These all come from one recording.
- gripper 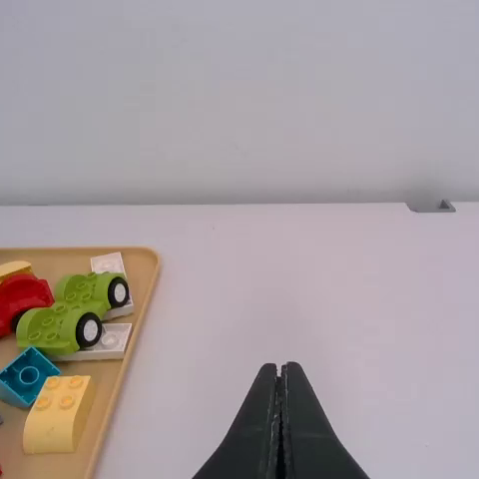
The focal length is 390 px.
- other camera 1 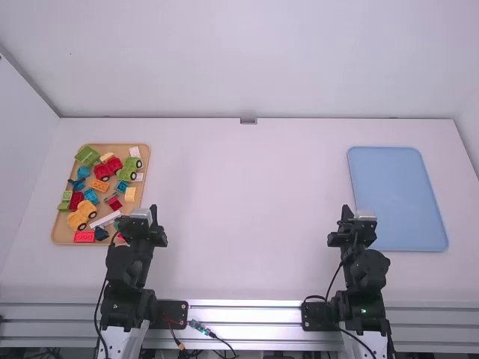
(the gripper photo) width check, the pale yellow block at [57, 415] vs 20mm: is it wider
yes

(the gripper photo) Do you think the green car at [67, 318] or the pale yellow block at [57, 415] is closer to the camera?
the pale yellow block

